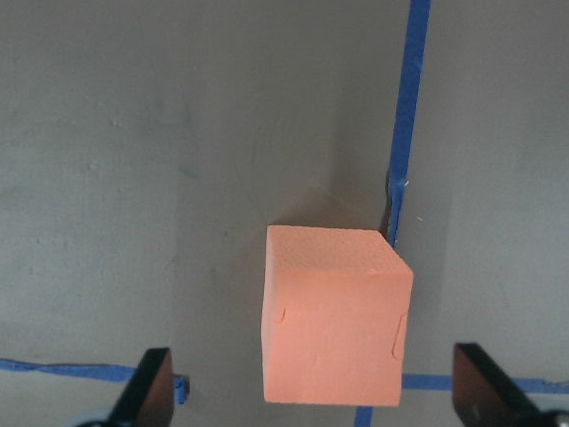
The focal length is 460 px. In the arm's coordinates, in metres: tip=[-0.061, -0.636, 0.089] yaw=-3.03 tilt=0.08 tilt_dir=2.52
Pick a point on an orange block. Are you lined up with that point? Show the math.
Orange block: pixel (338, 285)
Going straight down, the gripper lands at: (299, 317)
Error right in the picture ~ 0.016 m
Error up in the picture ~ 0.013 m
Picture right, in the arm's axes = (cos(yaw), sin(yaw)) = (cos(-3.03), sin(-3.03)) = (-0.994, -0.111)
Picture up, in the arm's axes = (-sin(yaw), cos(yaw)) = (0.111, -0.994)
Move = error right * picture right + error up * picture up = 0.016 * (-0.994, -0.111) + 0.013 * (0.111, -0.994) = (-0.014, -0.015) m
New position = tip + move = (-0.061, -0.636) + (-0.014, -0.015) = (-0.075, -0.651) m
Length of the move = sqrt((-0.014)**2 + (-0.015)**2) = 0.021 m
Lined up (within 0.02 m)? 0.021 >= 0.02, so no
